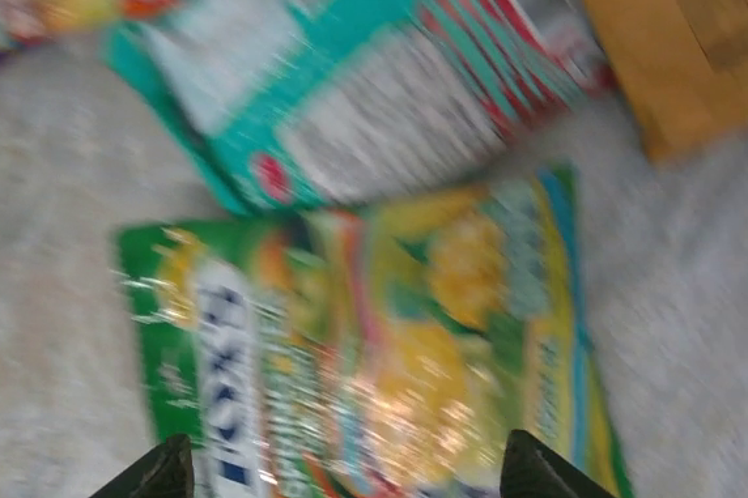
Tell me: right or left, which direction moves the gripper away from the bag located at x=671, y=17?

Left

quick one: in the image, would the bag located at x=671, y=17 go down or up to get to the packet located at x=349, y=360?

Down

Compared with the bag located at x=671, y=17, which side is the packet on in the image, left or right?

Left

do the fingertips overshoot the bag located at x=671, y=17 when the gripper goes 200 millimetres forward?

Yes

